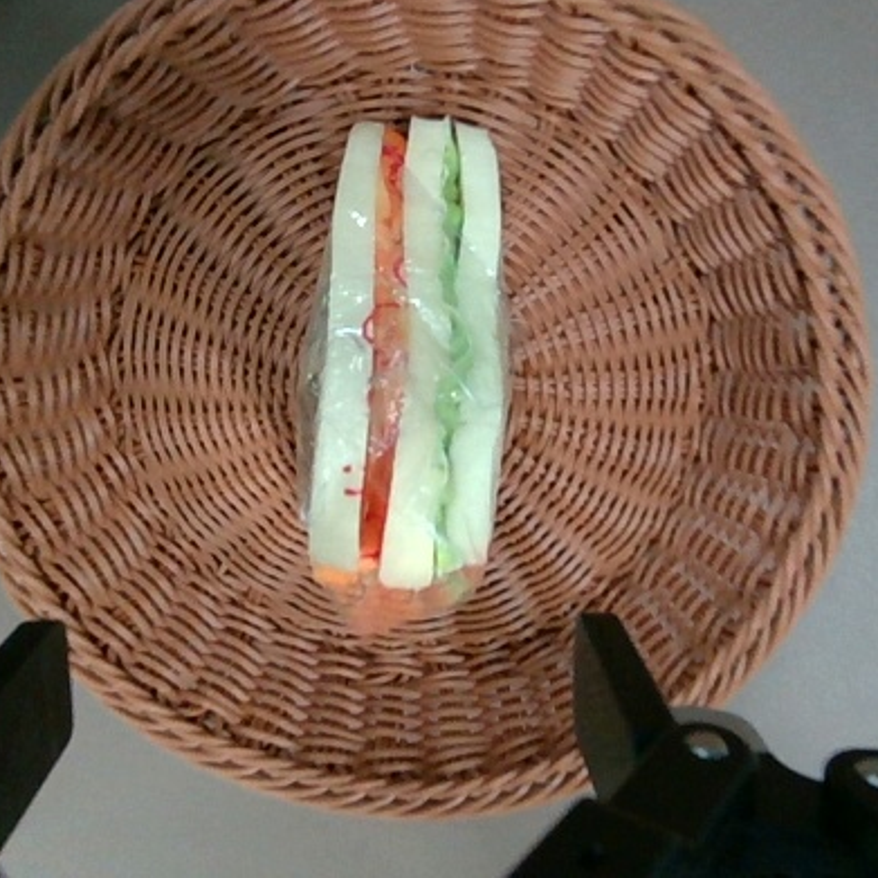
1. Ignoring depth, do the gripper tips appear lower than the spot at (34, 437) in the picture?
Yes.
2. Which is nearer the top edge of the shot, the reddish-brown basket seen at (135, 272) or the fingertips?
The reddish-brown basket seen at (135, 272).
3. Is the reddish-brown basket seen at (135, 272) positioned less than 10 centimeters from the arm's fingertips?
No.
